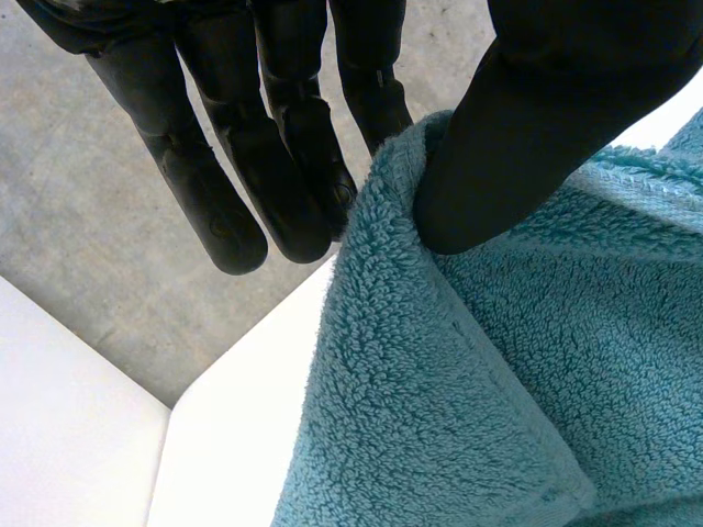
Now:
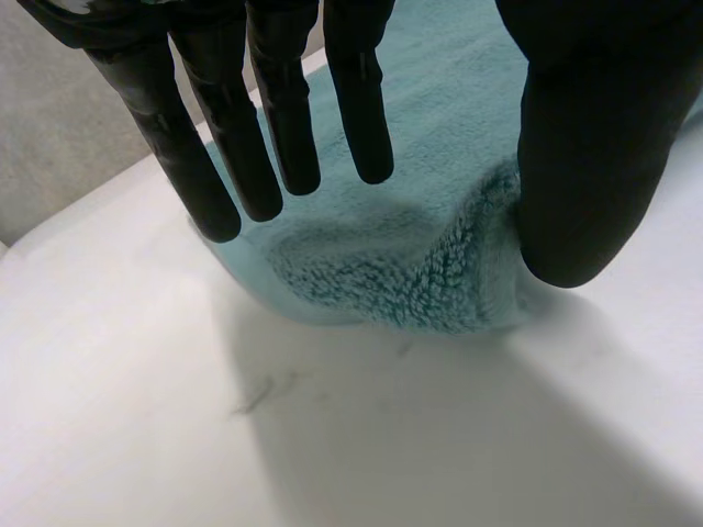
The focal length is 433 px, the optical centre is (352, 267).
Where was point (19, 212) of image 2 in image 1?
[176, 374]
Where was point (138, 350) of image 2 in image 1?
out of view
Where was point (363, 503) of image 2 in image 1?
out of view
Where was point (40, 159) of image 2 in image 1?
[191, 325]
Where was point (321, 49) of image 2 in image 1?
hidden
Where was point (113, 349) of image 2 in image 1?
out of view
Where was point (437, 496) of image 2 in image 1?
out of view
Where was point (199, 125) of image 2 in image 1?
[321, 268]
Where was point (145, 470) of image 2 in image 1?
out of view
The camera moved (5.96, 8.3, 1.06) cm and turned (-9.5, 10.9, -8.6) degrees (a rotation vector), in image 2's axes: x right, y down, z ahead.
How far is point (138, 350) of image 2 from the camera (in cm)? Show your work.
In image 1: out of view, so can't triangulate
Depth ~ 35.3 cm
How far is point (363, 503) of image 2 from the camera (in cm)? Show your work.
In image 1: out of view, so can't triangulate
Depth ~ 23.1 cm
